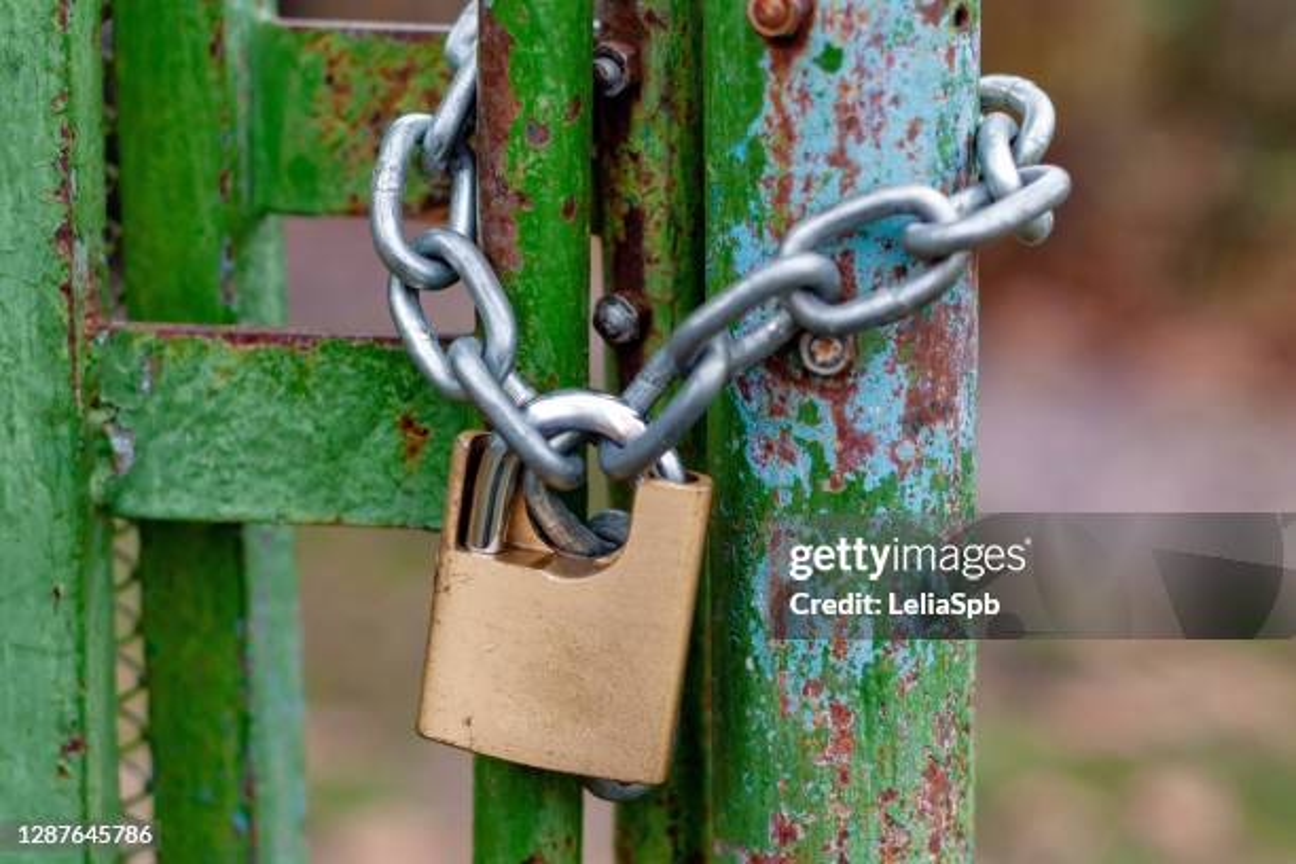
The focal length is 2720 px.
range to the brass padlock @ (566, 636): 586 mm
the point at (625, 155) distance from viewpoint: 622 mm
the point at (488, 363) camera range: 582 mm
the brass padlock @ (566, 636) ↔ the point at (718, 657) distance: 41 mm
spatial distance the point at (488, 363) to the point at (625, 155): 70 mm
